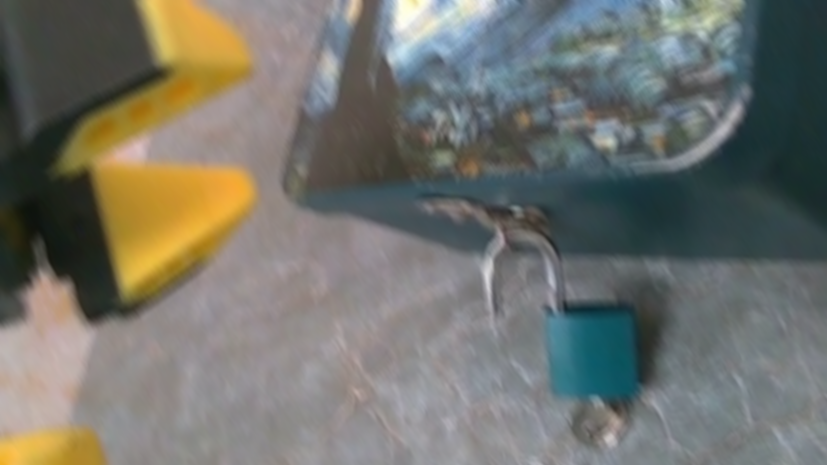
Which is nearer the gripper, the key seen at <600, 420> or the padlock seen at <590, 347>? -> the padlock
